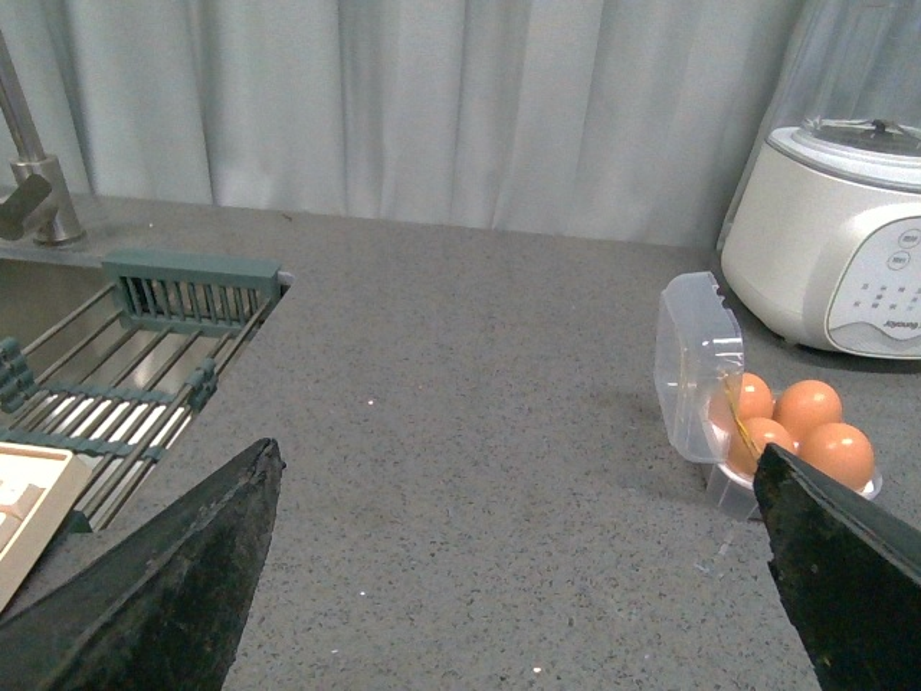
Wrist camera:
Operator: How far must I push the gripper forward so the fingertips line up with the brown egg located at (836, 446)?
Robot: 19 cm
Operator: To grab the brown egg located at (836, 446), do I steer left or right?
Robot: right
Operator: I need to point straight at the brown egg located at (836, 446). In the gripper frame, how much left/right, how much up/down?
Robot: right: 22 cm, down: 15 cm
